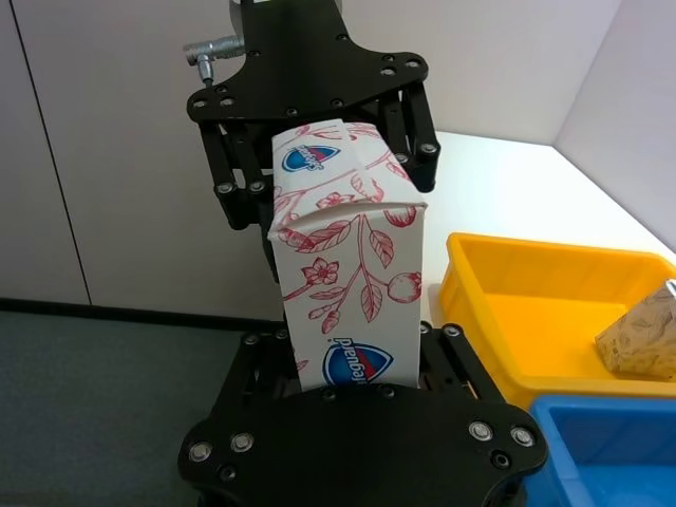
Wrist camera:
The photo places the surface at (x=249, y=326) at a depth of 1.194 m.
Weighing the surface at (x=344, y=308) against the surface at (x=10, y=137) for camera distance, the nearer is the surface at (x=344, y=308).
Of the two, the surface at (x=398, y=285) and the surface at (x=504, y=75), the one nearest the camera is the surface at (x=398, y=285).
Seen from the camera, the surface at (x=556, y=45) lies at a depth of 0.759 m.
From the viewpoint of this photo, the surface at (x=524, y=458) is 0.101 m away.
The surface at (x=398, y=285) lies at a distance from the surface at (x=556, y=45) of about 0.846 m.
